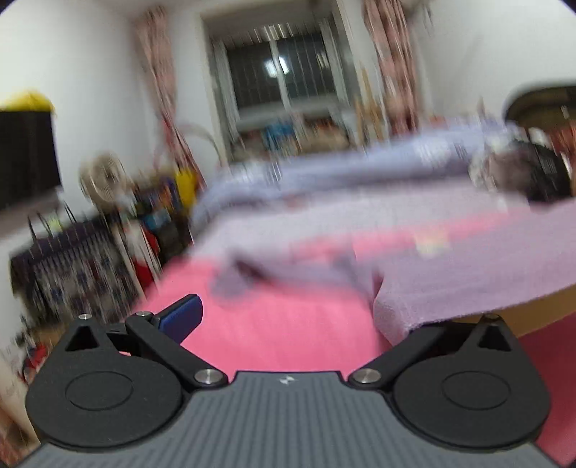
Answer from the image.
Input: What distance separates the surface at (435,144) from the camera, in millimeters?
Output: 1096mm
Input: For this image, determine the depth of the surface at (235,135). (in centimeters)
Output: 300.4cm
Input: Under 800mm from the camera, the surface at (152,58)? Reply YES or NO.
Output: NO
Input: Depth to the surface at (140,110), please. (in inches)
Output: 85.8in
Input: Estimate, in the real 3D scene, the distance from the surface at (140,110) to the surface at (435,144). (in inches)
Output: 100.7in
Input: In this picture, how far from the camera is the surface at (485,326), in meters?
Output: 0.075m
